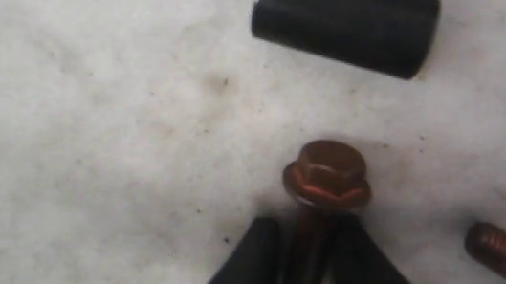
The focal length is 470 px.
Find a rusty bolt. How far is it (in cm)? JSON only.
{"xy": [325, 174], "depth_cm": 10.2}
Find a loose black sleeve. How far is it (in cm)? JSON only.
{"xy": [344, 11], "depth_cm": 8.6}
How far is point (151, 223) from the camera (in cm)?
12.2
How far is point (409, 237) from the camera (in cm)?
11.8
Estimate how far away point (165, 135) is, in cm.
11.4
